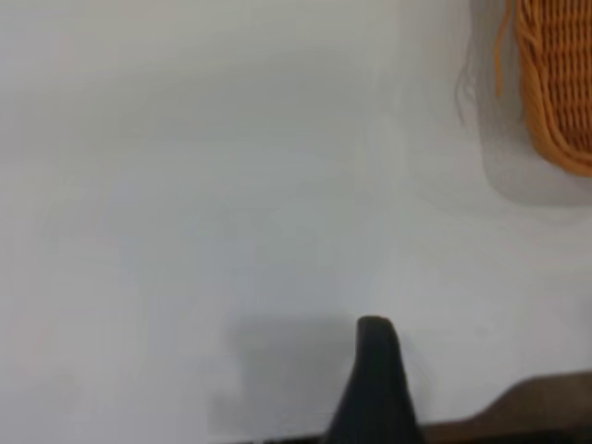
### At what distance from the camera does point (238, 55) appear? Answer in a sentence.
Point (238, 55) sits about 49.2 centimetres away.

### Give me the range from the camera to point (541, 206). Answer in a sentence.
I'd say 45.3 centimetres.

### what is distance of point (399, 342) to the camera
Tell me briefly.
Around 44.1 centimetres.

### camera to point (499, 335) distance pls
Answer in a sentence.
The depth is 43.9 centimetres.

### Distance, point (344, 17) to point (399, 342)? Tell me briefly.
Somewhere around 27.9 centimetres.

### Guess how far point (344, 17) is from the lens. Answer in a sentence.
That's 49.1 centimetres.

### Find the distance between point (439, 300) and point (499, 335). Answer in a sentence.
It's about 5.2 centimetres.

